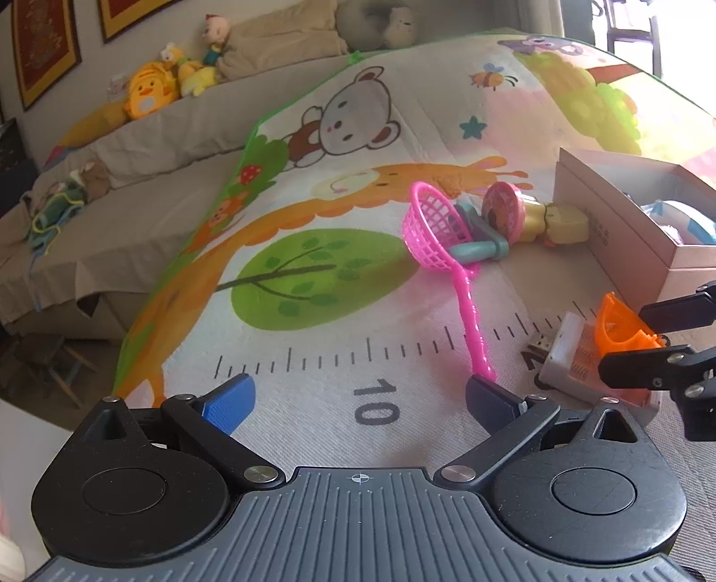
Please give distance of pixel column 305, row 437 from pixel column 444, row 252.
[A] 0.070 metres
[B] 0.144 metres
[B]
Which has the larger distance to the camera, pixel column 198, row 351 or pixel column 449, row 237?
[A] pixel column 198, row 351
[B] pixel column 449, row 237
[B]
For this photo, is pixel column 586, row 238 or pixel column 171, row 78 closer to the camera?
[A] pixel column 586, row 238
[B] pixel column 171, row 78
[A]
dist pixel column 449, row 237 to pixel column 632, row 295?
[A] 0.156 metres
[B] 0.567 metres
[C] 0.298 metres
[A]
Measure the straight-line distance from pixel column 171, row 78 to pixel column 198, row 351.
[A] 0.807 metres
[B] 0.438 metres
[C] 1.487 metres
[D] 2.739 metres
[C]
checking depth order, pixel column 305, row 437 or pixel column 444, row 252 nearer the camera?
[A] pixel column 305, row 437
[B] pixel column 444, row 252
[A]
Give the depth of pixel column 632, row 295 relative to the camera.
[A] 0.107 metres
[B] 0.550 metres
[C] 0.318 metres
[D] 0.184 metres
[D]
